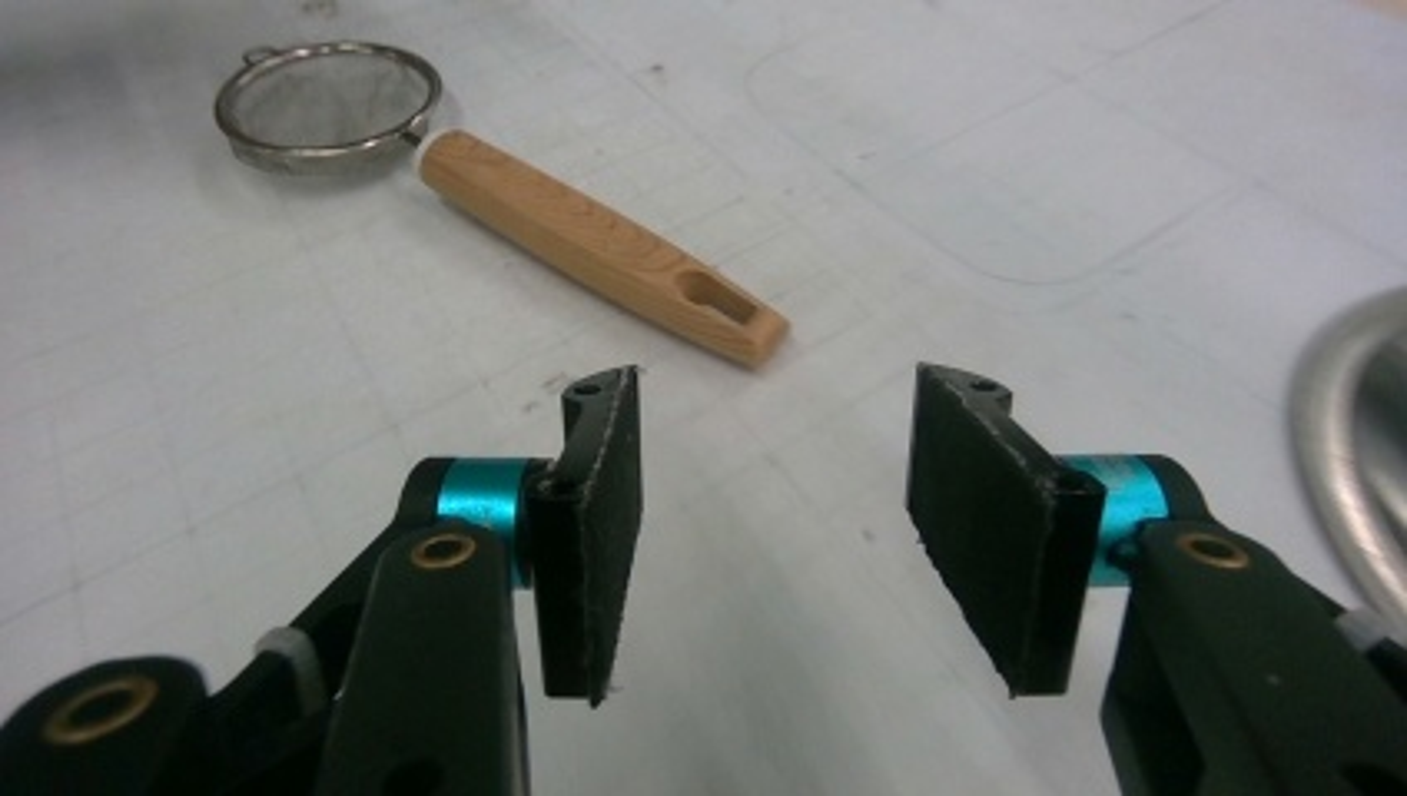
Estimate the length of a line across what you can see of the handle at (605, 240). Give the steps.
Real span ≈ 2.0 cm
Endpoints: (581, 283), (619, 217)
Apparent span = sqrt((619 - 581)^2 + (283 - 217)^2) = 76 px
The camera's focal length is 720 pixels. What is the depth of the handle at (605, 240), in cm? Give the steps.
Distance from the camera = focal length * real span / apparent span = 720 * 2.0 / 76 = 18.9 cm
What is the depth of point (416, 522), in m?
0.075
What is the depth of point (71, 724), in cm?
5.0
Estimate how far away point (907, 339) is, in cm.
18.7
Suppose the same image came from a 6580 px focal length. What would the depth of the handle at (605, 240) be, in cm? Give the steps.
Distance from the camera = focal length * real span / apparent span = 6580 * 2.0 / 76 = 173.2 cm
